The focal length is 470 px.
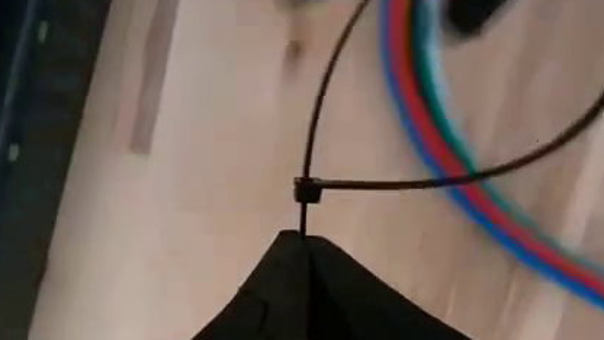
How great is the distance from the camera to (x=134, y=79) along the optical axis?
19.6 centimetres

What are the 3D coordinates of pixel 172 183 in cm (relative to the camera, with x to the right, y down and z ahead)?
(-5.6, 0.6, 19.7)

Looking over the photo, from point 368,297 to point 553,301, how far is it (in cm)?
15.8

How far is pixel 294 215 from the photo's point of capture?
0.647 ft

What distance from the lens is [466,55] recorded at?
195mm

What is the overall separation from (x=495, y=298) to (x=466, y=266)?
0.057 feet

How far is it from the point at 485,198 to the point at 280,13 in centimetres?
11.3

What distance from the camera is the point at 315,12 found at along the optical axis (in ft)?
0.639

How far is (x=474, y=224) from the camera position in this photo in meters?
0.197

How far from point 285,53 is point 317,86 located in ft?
0.063

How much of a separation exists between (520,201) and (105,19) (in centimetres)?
18.7

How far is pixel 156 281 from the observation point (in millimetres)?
198

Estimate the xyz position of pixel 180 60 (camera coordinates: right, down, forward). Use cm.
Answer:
(-5.2, -4.6, 19.6)

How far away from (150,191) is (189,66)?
0.183 feet

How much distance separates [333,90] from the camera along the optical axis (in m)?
0.196

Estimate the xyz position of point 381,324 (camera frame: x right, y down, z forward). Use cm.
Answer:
(1.1, 2.1, 6.5)

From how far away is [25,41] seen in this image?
0.154 metres

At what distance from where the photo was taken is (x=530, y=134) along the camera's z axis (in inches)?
7.70
